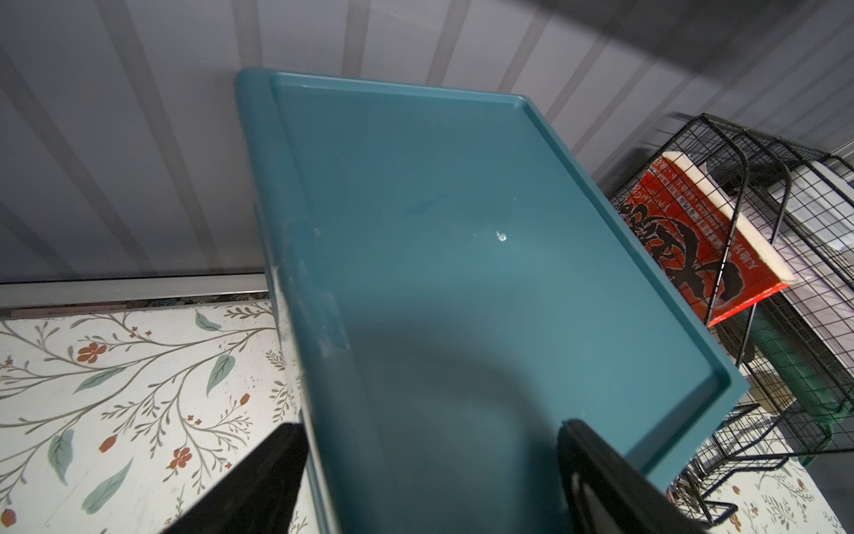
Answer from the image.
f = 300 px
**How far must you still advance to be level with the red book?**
Approximately 0.222 meters

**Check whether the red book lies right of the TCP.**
Yes

